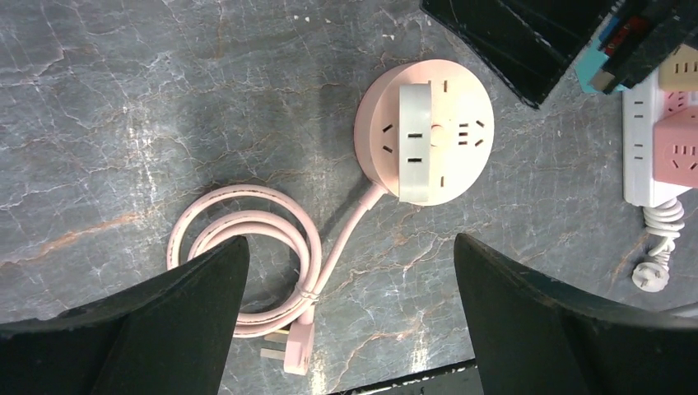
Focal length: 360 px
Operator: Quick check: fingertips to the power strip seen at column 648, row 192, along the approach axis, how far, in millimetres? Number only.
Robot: 146
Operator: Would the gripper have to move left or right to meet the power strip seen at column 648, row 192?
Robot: right
